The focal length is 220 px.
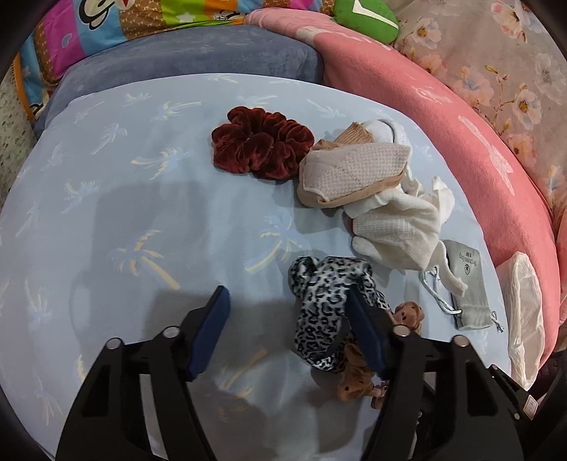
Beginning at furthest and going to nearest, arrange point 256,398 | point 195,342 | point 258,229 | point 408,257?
1. point 258,229
2. point 408,257
3. point 256,398
4. point 195,342

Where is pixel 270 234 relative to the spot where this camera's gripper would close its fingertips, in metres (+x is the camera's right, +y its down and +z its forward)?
(-0.012, -0.033, 0.014)

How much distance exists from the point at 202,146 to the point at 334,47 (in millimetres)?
523

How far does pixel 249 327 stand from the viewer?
0.11 m

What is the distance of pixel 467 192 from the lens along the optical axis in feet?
1.07

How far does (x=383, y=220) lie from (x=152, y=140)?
20.6cm

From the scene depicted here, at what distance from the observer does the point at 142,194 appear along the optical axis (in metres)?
0.14

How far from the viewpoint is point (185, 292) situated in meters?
0.11

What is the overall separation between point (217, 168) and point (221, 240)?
0.06 meters

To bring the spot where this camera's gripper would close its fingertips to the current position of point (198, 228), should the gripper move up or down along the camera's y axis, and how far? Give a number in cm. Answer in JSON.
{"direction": "up", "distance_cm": 3.7}

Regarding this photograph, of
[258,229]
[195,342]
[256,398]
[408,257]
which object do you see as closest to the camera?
[195,342]

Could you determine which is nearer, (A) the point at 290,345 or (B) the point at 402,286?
(A) the point at 290,345

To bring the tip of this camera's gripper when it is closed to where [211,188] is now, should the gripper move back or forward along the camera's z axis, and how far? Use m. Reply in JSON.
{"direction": "forward", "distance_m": 0.020}

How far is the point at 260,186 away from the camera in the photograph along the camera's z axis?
0.529 feet

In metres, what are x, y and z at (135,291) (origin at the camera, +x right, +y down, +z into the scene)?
(-0.093, 0.036, 0.105)

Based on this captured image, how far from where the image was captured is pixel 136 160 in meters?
0.15

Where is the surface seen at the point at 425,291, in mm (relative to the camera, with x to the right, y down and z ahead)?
(115, 50, 153)

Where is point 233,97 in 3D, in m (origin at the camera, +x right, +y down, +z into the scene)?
(-0.065, -0.156, 0.214)

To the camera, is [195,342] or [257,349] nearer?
[195,342]

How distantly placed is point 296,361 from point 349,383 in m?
0.03

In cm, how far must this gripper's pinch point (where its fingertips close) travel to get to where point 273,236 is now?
3.6

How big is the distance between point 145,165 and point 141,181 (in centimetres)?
1.8

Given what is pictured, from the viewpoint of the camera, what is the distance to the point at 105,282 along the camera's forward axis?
0.10m

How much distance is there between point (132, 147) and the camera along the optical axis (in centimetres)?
15.4

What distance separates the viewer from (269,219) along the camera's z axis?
0.492 feet

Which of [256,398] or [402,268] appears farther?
[402,268]

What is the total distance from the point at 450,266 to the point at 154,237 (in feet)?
0.84
